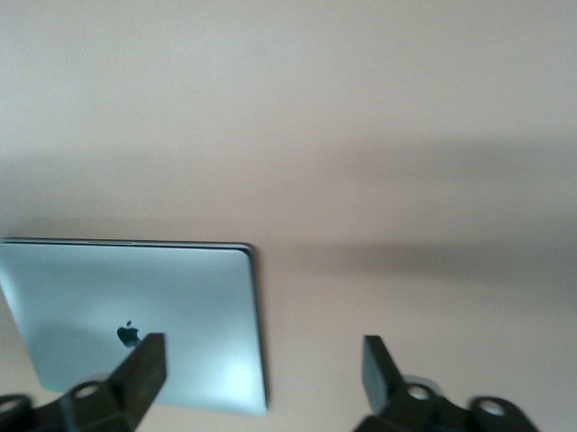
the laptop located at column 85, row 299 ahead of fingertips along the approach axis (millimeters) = 216
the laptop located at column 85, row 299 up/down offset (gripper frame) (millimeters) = down: 56
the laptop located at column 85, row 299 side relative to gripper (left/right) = left
